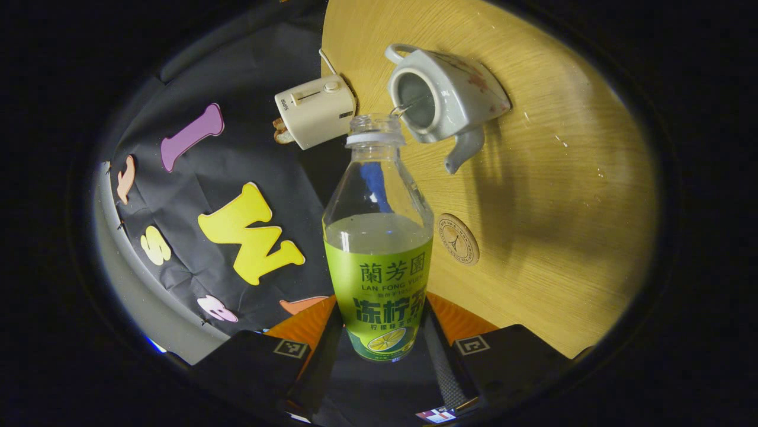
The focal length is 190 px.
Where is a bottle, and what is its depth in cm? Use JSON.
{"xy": [377, 214], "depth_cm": 8.5}
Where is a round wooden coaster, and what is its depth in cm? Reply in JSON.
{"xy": [456, 236], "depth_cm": 28.7}
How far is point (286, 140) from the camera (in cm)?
39.5
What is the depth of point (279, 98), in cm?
25.3
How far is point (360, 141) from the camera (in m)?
0.087
